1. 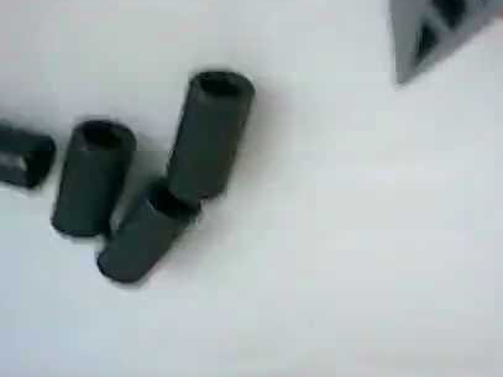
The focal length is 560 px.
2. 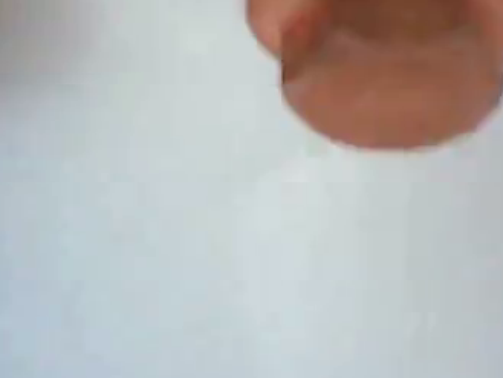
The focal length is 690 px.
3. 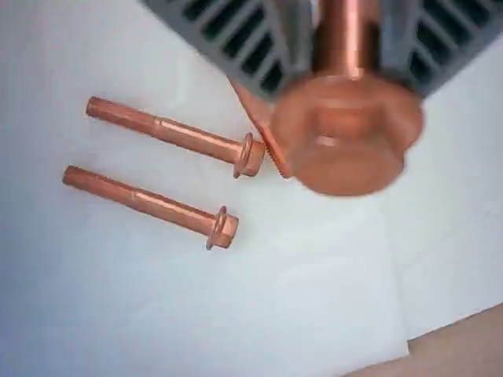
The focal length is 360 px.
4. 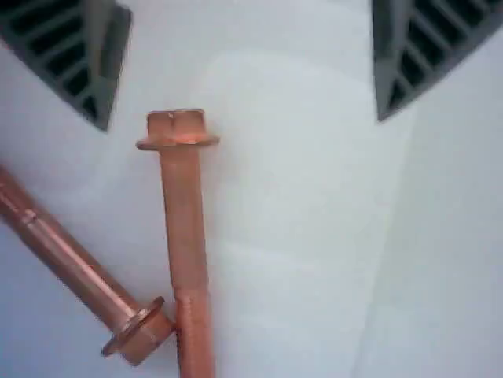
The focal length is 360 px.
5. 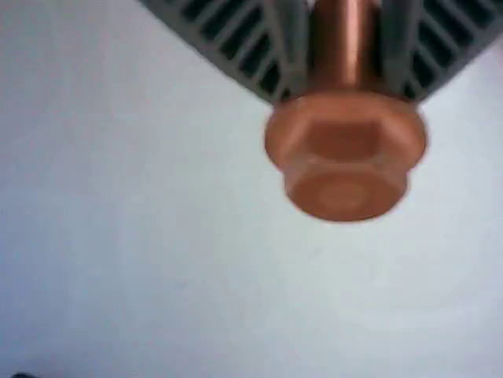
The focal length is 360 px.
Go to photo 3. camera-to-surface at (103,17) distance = 10 inches.
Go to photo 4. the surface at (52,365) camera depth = 8 inches.
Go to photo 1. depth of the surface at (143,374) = 10 inches.
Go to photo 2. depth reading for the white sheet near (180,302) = 6 inches.
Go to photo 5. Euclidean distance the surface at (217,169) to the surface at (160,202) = 2 inches.
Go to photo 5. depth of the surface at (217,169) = 9 inches.
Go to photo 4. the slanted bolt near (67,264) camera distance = 7 inches.
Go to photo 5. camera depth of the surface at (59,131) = 9 inches.
